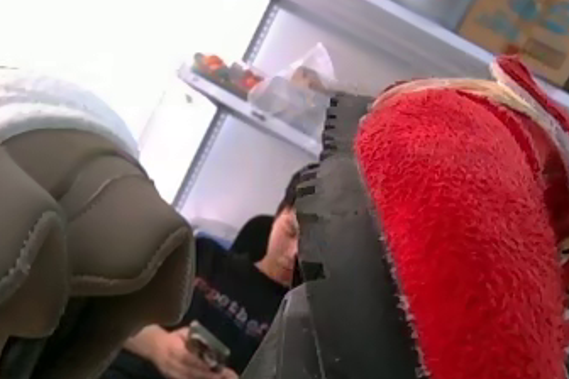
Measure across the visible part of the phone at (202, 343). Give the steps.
Actual size ≈ 7.3 cm
Edge pixels: (188, 331), (224, 362)
Apparent size = sqrt((224 - 188)^2 + (362 - 331)^2) = 48 px
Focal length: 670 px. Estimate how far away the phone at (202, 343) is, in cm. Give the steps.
Distance = focal length * actual size / apparent size = 670 * 7.3 / 48 = 101.9 cm
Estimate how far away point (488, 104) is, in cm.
8.9
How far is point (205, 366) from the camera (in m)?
1.058
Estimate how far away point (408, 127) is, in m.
0.076
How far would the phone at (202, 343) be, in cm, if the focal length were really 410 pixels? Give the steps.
Distance = focal length * actual size / apparent size = 410 * 7.3 / 48 = 62.4 cm
